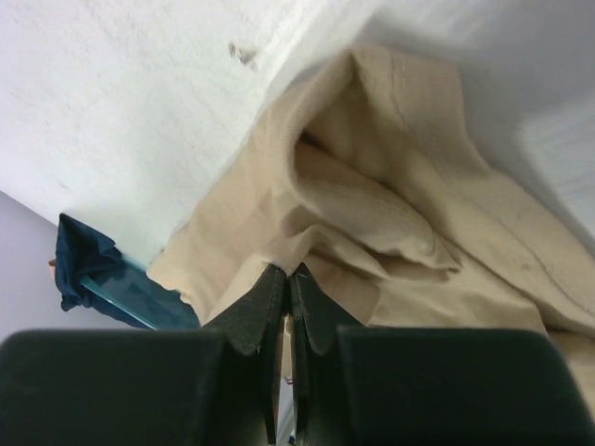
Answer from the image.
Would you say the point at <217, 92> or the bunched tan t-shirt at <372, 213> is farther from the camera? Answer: point at <217, 92>
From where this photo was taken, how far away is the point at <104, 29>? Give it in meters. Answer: 0.163
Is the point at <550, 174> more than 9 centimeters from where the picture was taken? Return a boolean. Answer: true
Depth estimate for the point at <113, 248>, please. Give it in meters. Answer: 0.690
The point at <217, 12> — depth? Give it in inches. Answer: 4.9
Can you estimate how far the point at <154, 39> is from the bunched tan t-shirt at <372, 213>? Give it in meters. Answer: 0.114
